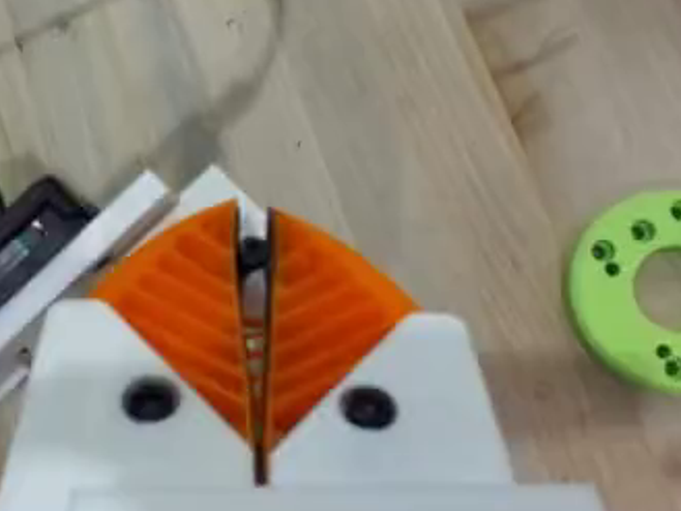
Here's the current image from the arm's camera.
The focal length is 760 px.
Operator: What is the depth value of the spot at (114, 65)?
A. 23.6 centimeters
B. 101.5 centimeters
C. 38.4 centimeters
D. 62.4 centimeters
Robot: C. 38.4 centimeters
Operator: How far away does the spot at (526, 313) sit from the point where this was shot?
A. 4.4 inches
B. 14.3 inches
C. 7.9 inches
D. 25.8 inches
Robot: B. 14.3 inches
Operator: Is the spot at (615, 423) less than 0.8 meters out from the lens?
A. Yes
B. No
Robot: A. Yes
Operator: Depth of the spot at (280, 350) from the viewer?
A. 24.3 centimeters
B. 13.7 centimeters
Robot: B. 13.7 centimeters
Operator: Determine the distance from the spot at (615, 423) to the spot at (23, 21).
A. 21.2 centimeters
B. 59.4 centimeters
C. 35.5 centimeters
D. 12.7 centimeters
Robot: C. 35.5 centimeters
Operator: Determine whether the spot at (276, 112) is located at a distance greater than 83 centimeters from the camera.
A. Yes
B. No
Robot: B. No
